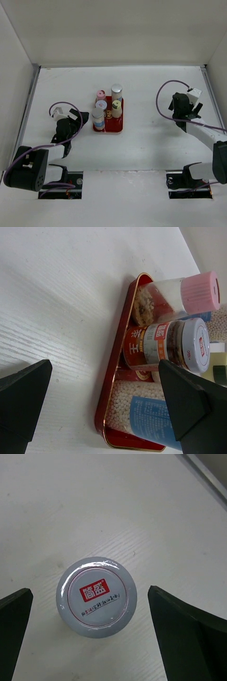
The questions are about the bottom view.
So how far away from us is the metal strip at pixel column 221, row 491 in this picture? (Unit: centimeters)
about 30.0cm
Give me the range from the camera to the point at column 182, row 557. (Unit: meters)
about 0.270m
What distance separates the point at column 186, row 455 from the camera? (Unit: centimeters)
about 30.7cm
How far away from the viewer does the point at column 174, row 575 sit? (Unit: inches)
about 10.4in
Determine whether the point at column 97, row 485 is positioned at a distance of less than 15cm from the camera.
no
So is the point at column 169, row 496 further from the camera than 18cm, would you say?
yes
